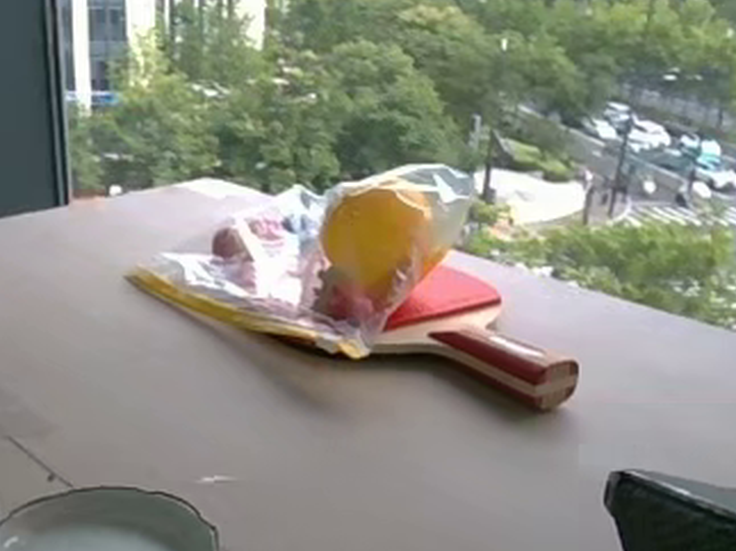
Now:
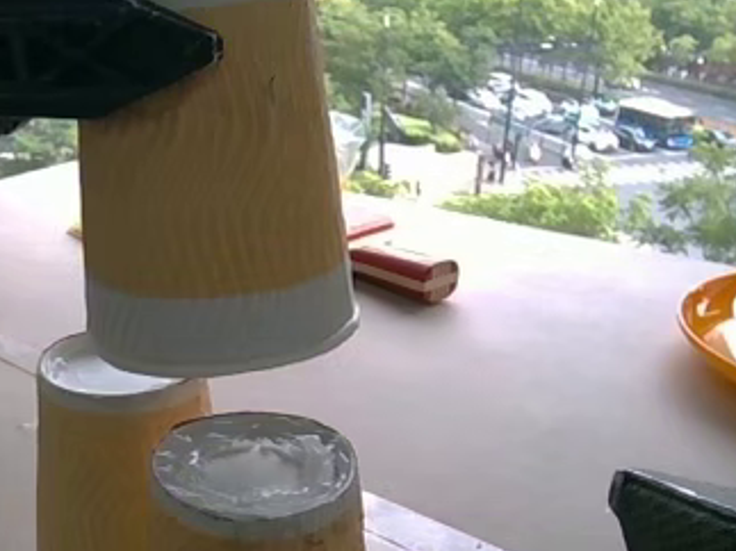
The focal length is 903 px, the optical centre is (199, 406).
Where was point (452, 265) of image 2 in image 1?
[571, 365]
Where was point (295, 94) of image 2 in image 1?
moved
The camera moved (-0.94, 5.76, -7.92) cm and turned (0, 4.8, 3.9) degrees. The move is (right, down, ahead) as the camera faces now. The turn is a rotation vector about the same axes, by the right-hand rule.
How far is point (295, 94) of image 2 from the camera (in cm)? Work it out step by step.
In image 1: it moved, so can't triangulate
Depth by eye ≈ 20.1 cm
